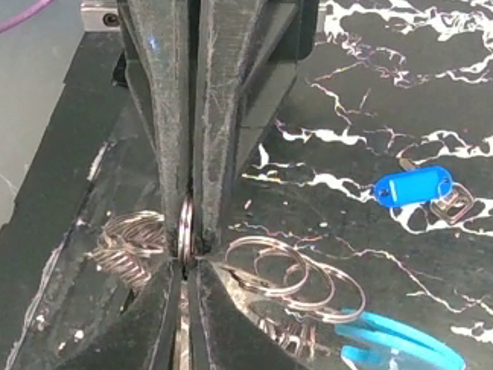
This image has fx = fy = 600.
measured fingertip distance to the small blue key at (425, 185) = 287 millimeters
